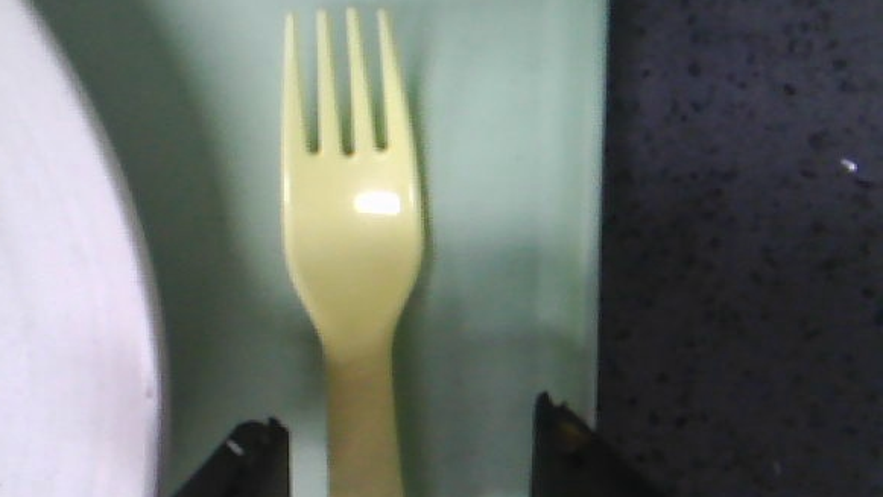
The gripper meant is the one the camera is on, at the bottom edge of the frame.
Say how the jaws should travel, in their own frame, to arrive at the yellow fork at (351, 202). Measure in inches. Left by 0.4 inches, up by 1.4 inches and forward by 1.3 inches
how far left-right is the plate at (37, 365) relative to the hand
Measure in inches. Left by 2.9 inches
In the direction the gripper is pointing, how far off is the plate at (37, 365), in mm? Around 33 millimetres
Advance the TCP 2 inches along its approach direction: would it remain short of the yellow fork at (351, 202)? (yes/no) No
